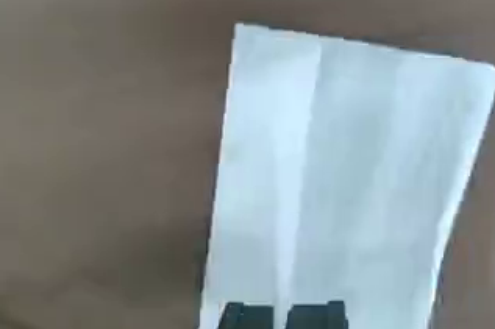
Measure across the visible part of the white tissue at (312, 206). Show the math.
True size ≈ 8.6 cm
Endpoints: (214, 195), (453, 224)
Apparent size = √((453 − 214)² + (224 − 195)²) = 241 px
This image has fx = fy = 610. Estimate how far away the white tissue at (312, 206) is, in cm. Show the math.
Distance = focal length × true size / apparent size = 610 × 8.6 / 241 = 21.8 cm
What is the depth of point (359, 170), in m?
0.215
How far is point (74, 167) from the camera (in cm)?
20.1
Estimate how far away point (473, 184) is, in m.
0.213
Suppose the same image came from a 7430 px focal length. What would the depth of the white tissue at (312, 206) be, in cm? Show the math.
Distance = focal length × true size / apparent size = 7430 × 8.6 / 241 = 265.1 cm
